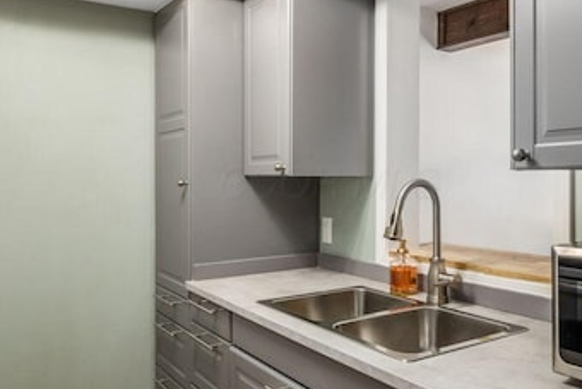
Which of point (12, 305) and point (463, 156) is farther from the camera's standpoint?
point (463, 156)

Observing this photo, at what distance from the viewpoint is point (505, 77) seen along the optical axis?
338 cm

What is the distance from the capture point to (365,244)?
237cm

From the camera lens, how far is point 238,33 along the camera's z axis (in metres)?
2.48

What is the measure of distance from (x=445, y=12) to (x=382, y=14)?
4.82ft

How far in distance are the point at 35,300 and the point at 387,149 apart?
66.6 inches

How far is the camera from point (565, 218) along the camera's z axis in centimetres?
150

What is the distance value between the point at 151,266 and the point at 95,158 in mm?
586

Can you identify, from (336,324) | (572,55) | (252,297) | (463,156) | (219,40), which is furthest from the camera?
(463,156)

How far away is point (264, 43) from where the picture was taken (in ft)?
7.61

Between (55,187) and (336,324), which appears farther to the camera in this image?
(55,187)

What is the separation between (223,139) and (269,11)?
1.92 feet

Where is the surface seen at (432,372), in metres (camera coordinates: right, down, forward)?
(0.32, 0.40, 1.22)

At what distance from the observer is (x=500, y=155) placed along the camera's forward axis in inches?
134

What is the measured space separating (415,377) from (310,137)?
118 cm

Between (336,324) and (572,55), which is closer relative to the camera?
(572,55)

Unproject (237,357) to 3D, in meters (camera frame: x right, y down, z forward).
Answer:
(-0.18, 0.56, 1.93)

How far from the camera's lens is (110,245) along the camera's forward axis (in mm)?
2675

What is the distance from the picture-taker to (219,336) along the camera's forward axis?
6.78 feet

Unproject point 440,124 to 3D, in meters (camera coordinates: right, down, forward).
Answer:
(1.05, -0.49, 3.73)

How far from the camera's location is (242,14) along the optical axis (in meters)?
2.49

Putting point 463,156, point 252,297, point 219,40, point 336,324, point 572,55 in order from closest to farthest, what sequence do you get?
point 572,55, point 336,324, point 252,297, point 219,40, point 463,156

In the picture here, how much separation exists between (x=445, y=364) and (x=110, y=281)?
6.09 ft
